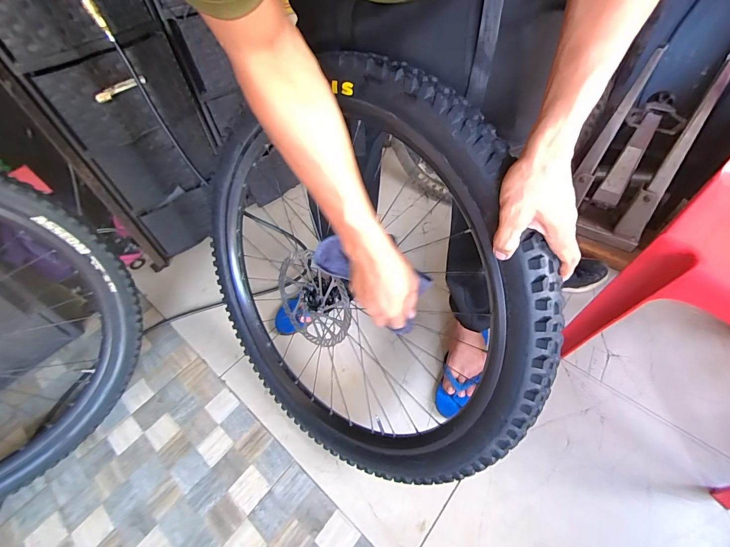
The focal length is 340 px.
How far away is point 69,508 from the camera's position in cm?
71.5

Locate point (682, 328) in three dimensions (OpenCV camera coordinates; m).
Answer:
(0.832, 0.144, 0.886)

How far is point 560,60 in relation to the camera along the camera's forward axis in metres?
0.315

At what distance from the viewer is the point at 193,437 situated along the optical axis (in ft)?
2.610

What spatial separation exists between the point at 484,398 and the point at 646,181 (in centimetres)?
83.2

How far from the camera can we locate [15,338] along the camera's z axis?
0.862 meters

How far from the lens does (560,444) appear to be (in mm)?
732

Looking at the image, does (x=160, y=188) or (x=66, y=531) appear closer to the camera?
(x=66, y=531)

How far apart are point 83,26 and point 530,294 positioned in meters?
1.020

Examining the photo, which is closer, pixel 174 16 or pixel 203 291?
pixel 174 16

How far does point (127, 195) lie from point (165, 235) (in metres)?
0.170

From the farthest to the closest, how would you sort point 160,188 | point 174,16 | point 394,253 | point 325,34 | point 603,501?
point 160,188
point 174,16
point 603,501
point 325,34
point 394,253

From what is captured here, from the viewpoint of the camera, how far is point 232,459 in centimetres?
75.8

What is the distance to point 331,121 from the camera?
1.242ft

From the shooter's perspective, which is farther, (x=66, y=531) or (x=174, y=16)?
(x=174, y=16)

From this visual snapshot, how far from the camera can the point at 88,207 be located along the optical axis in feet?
3.517

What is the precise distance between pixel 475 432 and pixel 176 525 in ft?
2.123

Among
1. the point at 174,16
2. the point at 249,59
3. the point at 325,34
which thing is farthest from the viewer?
the point at 174,16

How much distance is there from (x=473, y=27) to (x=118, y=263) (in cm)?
80.1

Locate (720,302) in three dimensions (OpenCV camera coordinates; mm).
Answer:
(500, 41, 475)

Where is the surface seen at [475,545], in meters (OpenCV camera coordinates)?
(0.209, 0.514, 0.638)

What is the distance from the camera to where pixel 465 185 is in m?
0.394

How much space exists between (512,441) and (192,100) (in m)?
1.087
